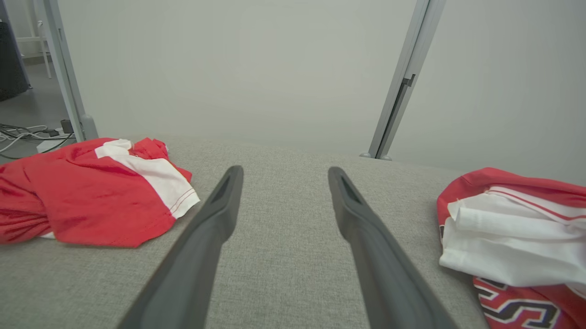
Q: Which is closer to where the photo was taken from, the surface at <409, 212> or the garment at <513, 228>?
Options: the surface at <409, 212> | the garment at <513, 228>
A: the garment at <513, 228>
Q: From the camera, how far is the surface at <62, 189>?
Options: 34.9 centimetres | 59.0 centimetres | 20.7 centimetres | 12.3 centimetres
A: 20.7 centimetres
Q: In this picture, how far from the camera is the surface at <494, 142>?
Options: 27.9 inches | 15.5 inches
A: 27.9 inches
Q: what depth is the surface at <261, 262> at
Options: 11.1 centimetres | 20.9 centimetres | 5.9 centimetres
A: 20.9 centimetres
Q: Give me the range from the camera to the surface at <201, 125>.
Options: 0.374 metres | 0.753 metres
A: 0.753 metres
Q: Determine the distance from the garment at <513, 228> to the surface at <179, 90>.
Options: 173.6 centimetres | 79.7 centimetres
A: 79.7 centimetres
